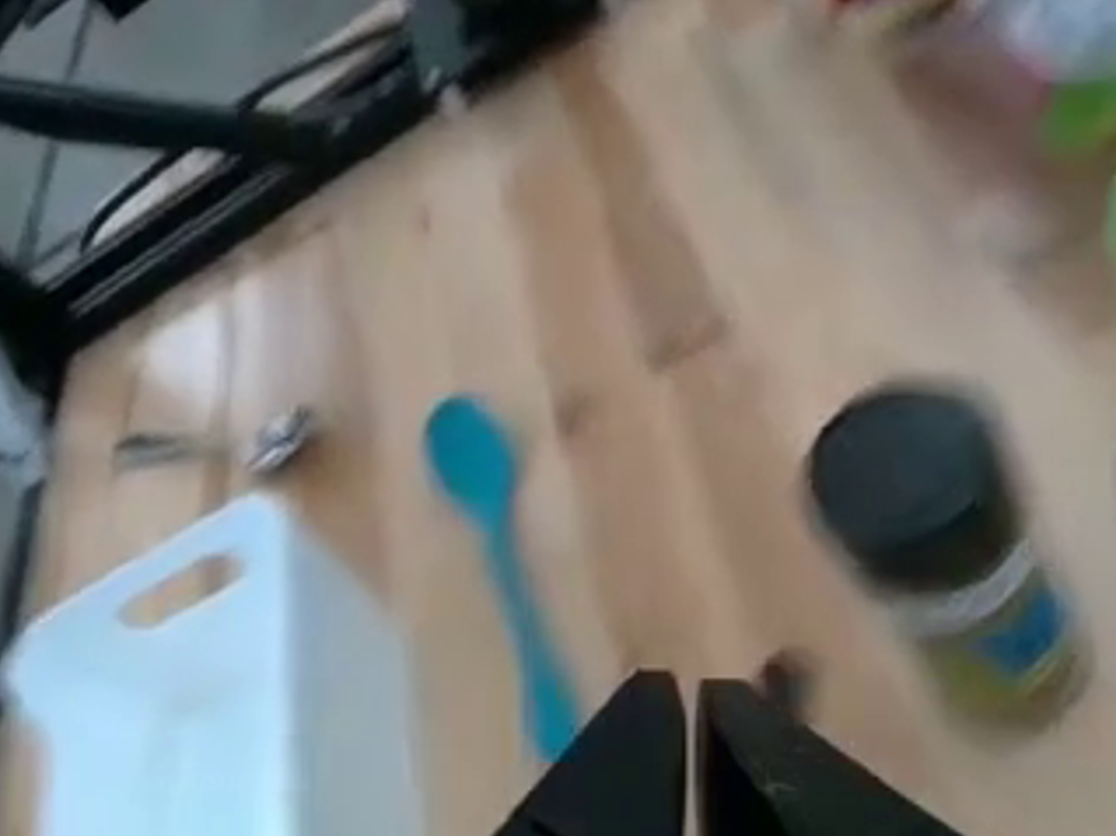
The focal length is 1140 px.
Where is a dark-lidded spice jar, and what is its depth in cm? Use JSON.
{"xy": [914, 494], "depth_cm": 23.8}
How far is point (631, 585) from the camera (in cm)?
40.5
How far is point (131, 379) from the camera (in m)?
0.683
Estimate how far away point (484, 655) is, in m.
0.423
